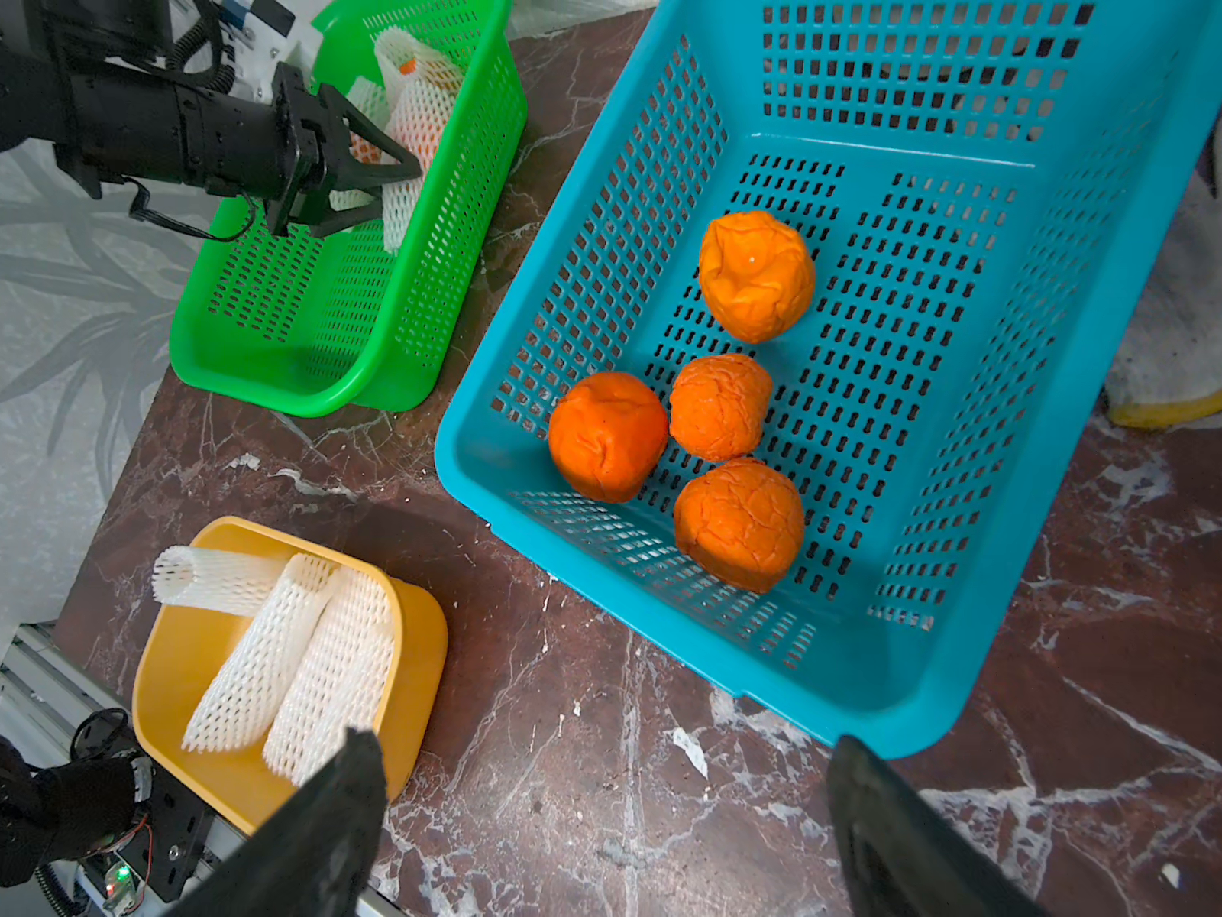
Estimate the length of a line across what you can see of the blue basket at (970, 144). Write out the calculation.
Physical size: about 26.4 cm
Opposite edges: (572, 171), (1096, 394)
Size in pixels = sqrt((1096 - 572)^2 + (394 - 171)^2) = 569 px
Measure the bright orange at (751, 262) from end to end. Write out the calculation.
Physical size: about 7.2 cm
Opposite edges: (731, 214), (780, 333)
Size in pixels = sqrt((780 - 731)^2 + (333 - 214)^2) = 129 px
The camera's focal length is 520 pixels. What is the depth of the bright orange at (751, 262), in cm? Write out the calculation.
Distance = focal length * physical size / size in pixels = 520 * 7.2 / 129 = 29.0 cm
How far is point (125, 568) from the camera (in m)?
0.547
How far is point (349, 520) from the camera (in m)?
0.443
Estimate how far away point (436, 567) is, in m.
0.396
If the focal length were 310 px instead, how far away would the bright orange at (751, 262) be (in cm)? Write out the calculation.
Distance = focal length * physical size / size in pixels = 310 * 7.2 / 129 = 17.3 cm
